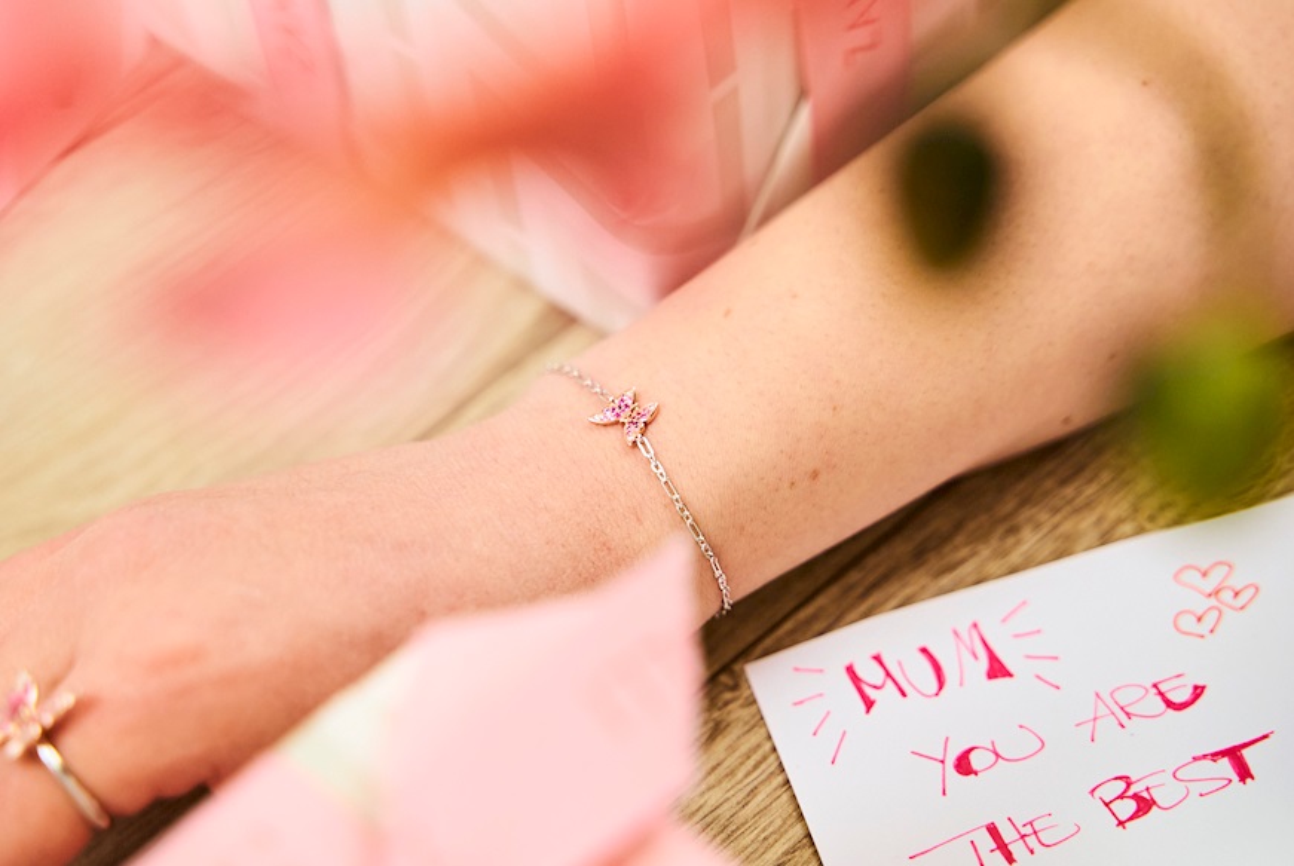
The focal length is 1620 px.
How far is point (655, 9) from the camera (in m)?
0.259
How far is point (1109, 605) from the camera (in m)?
0.281
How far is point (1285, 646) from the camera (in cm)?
27.1
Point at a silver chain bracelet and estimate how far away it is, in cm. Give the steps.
Position in the image: (638, 438)
Edges: (569, 364), (730, 608)
Apparent span = √((730 - 569)² + (608 - 364)²) = 292 px
Real span ≈ 5.2 cm
Depth = focal length · real span / apparent span = 1620 · 5.2 / 292 = 28.8 cm
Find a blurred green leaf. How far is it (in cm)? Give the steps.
Position in the image: (1213, 410)
Edges: (1193, 499), (1232, 320)
Apparent span = √((1232 - 1193)² + (499 - 320)²) = 183 px
Real span ≈ 3.4 cm
Depth = focal length · real span / apparent span = 1620 · 3.4 / 183 = 30.1 cm
